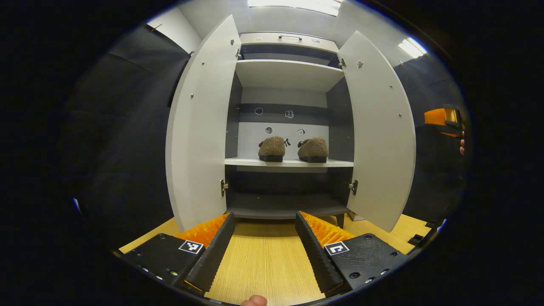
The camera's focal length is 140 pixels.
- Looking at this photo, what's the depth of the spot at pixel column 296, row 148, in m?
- 0.676 metres
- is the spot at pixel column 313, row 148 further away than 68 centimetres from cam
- nope
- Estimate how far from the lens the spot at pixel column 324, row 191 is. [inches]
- 27.3 inches
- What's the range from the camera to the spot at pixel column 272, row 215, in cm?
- 45.0 centimetres
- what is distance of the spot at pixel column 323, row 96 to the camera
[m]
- 0.643 metres
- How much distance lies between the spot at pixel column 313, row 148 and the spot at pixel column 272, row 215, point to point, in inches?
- 12.1 inches
